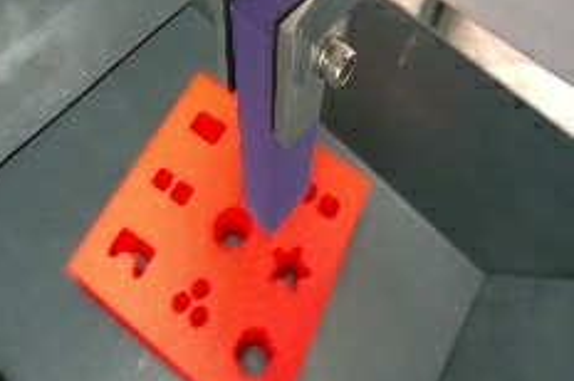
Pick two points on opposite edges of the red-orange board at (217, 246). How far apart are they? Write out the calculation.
Actual size ~ 23.0 cm
Edge pixels: (121, 183), (321, 316)
Size in the image = sqrt((321 - 121)**2 + (316 - 183)**2) = 240 px
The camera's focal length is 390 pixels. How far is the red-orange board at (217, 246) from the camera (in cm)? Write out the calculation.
Depth = focal length * actual size / size in the image = 390 * 23.0 / 240 = 37.4 cm
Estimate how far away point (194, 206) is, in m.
0.41
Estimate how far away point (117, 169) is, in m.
0.48
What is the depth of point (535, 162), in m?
0.36
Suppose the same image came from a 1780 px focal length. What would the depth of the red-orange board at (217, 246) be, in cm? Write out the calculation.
Depth = focal length * actual size / size in the image = 1780 * 23.0 / 240 = 170.6 cm
